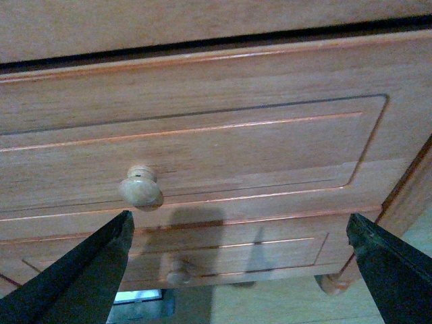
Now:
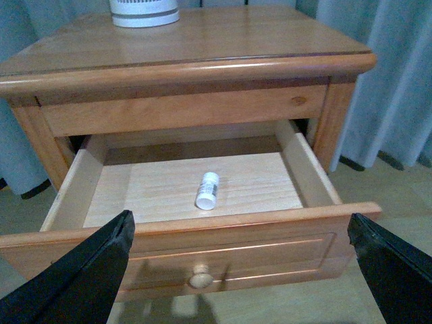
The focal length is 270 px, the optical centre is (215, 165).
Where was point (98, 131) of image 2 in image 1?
out of view
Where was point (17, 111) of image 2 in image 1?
out of view
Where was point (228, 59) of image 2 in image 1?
out of view
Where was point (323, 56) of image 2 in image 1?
out of view
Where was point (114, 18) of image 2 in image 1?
out of view
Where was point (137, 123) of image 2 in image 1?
out of view
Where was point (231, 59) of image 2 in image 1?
out of view
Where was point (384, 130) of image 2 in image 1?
out of view
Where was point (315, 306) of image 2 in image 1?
out of view
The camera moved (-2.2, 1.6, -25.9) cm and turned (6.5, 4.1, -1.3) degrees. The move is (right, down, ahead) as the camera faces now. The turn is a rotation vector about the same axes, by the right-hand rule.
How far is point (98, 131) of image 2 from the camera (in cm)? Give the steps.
Same point in image 1: out of view, so can't triangulate
Estimated depth ≈ 36.7 cm
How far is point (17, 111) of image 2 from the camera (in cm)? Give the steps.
Same point in image 1: out of view, so can't triangulate
Estimated depth ≈ 33.5 cm
